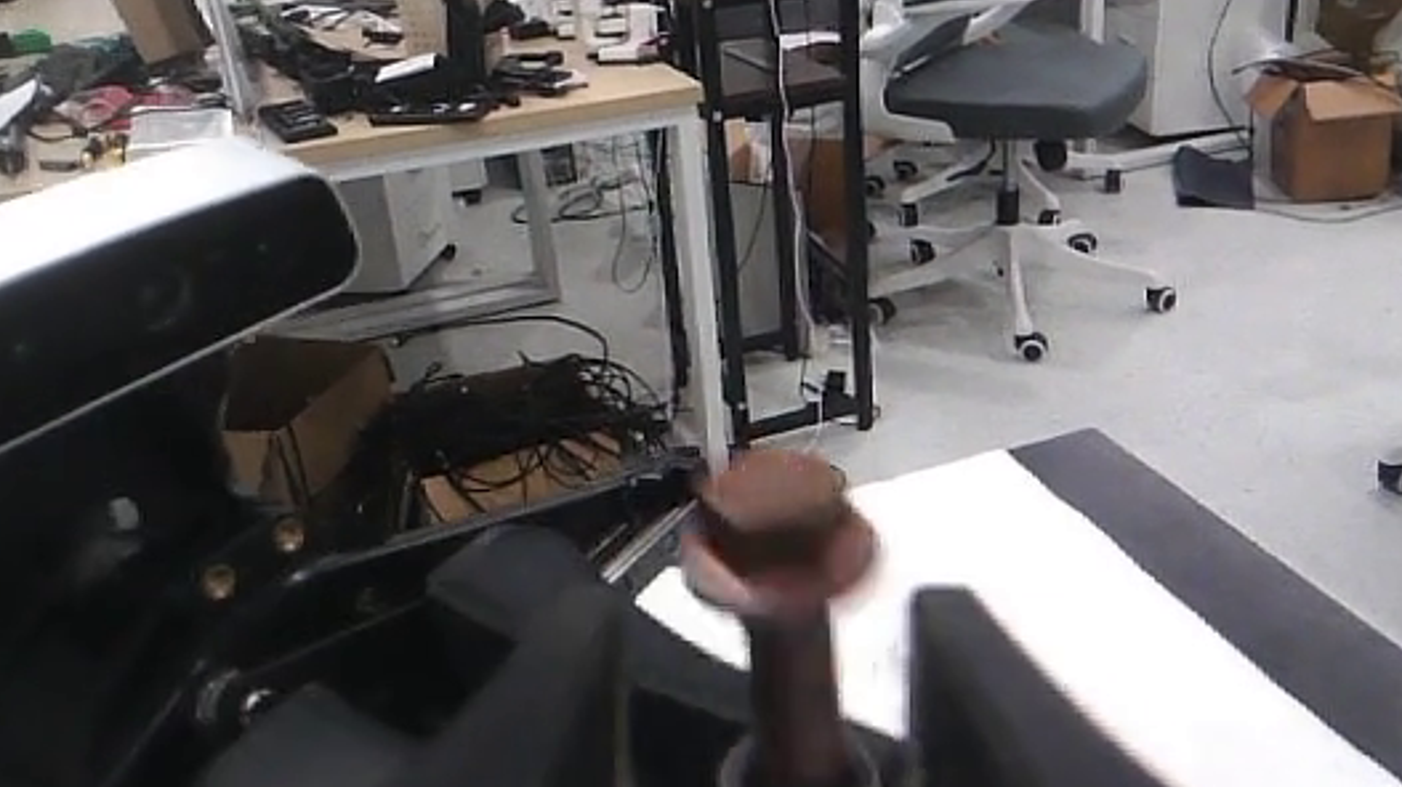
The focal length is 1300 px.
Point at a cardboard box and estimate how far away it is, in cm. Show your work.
Location: (1326, 131)
Endpoints: (1257, 138), (1392, 138)
Size in pixels = 1392 - 1257 = 135 px
Actual size ~ 32.9 cm
Depth = focal length * actual size / size in pixels = 1300 * 32.9 / 135 = 316.8 cm
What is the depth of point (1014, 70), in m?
2.782
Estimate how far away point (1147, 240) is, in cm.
322.6
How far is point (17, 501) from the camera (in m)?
0.186
